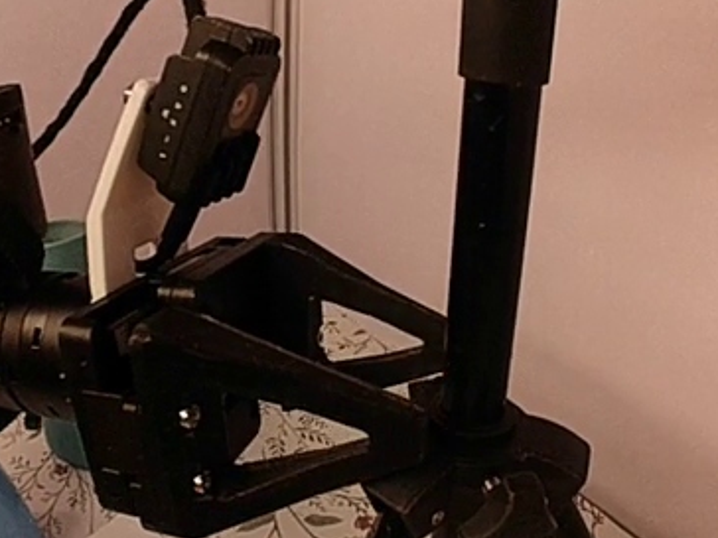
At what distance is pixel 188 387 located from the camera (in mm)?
169

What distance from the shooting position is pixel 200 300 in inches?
7.77

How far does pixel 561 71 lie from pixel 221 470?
41.8 centimetres

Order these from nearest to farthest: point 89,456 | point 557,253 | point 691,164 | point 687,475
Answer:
1. point 89,456
2. point 691,164
3. point 687,475
4. point 557,253

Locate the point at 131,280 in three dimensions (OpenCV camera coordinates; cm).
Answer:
(-7.1, 0.3, 20.1)

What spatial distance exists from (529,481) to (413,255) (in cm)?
54.7

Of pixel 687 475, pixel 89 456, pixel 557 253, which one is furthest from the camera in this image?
pixel 557 253

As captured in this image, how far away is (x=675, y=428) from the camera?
457 millimetres

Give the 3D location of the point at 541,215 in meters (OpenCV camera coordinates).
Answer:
(0.150, -0.045, 0.539)

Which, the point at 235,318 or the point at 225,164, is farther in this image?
the point at 235,318

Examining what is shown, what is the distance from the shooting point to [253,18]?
2.656 feet

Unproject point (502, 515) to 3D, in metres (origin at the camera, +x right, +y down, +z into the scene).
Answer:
(0.035, 0.062, 0.159)

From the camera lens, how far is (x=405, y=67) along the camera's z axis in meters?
0.654

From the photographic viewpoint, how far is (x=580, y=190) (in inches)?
19.53

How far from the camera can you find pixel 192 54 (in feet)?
0.587

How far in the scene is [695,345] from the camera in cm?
43.0

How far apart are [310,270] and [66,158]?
0.621 m

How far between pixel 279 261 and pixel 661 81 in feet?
1.037

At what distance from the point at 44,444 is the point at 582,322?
521 mm

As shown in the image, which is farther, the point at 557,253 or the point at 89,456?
the point at 557,253

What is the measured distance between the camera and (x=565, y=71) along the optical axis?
1.593 ft

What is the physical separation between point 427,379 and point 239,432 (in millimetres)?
66

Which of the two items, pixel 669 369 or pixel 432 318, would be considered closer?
pixel 432 318
